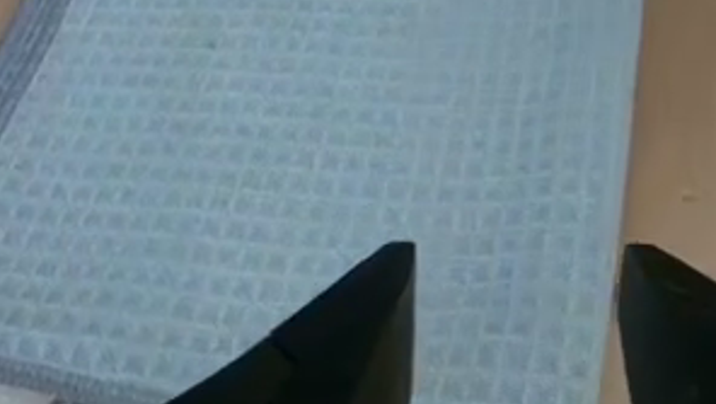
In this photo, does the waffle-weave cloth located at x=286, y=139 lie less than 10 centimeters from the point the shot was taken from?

No

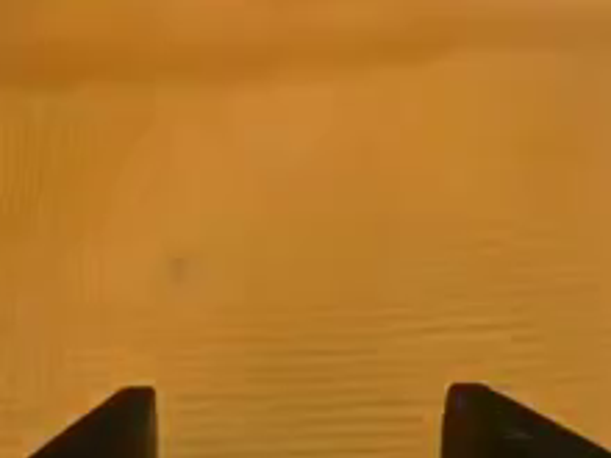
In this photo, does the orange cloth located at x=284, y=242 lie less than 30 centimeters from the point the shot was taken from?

Yes

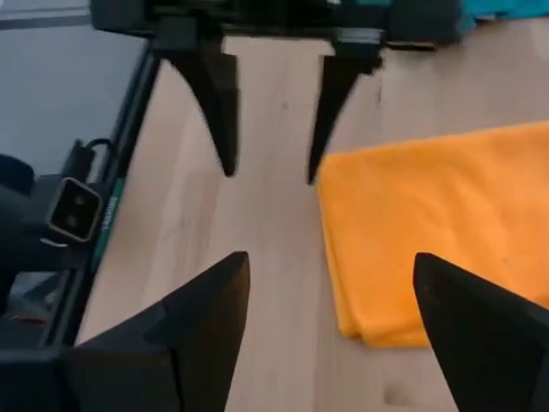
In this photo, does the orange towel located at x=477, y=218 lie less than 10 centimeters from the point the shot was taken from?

No

